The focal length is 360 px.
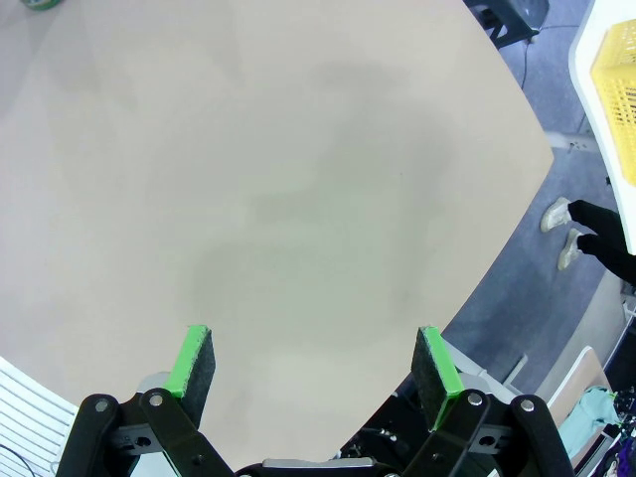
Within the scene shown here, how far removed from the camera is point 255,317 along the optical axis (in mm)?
327

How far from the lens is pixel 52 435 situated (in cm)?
29.2

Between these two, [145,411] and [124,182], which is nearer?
[145,411]

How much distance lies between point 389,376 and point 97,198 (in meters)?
0.36

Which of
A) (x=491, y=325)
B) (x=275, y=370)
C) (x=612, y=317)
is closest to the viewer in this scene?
(x=275, y=370)

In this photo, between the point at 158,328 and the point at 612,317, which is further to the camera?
the point at 612,317

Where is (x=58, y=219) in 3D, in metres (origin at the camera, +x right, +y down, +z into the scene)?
(-0.216, -0.022, 0.241)

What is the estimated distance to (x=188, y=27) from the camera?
24.0 cm

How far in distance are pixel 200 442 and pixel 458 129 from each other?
376 millimetres

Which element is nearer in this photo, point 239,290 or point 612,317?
point 239,290

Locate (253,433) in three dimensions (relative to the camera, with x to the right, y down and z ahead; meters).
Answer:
(-0.075, 0.211, 0.362)

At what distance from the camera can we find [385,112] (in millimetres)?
321

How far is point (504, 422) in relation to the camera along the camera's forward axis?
0.275 feet

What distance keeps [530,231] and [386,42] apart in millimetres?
1790

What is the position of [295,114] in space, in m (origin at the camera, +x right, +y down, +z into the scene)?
(-0.021, -0.112, 0.293)

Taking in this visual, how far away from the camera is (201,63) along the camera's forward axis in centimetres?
25.3

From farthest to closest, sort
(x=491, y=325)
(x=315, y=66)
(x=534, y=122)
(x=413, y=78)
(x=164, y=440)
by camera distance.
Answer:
(x=491, y=325)
(x=534, y=122)
(x=413, y=78)
(x=315, y=66)
(x=164, y=440)

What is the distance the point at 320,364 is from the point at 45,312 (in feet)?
0.92

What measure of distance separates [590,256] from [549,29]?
5.217 ft

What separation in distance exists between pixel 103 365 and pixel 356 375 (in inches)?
10.59

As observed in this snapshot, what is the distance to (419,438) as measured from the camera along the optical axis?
132.9 centimetres

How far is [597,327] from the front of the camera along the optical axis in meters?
2.45

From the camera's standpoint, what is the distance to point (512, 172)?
15.76 inches
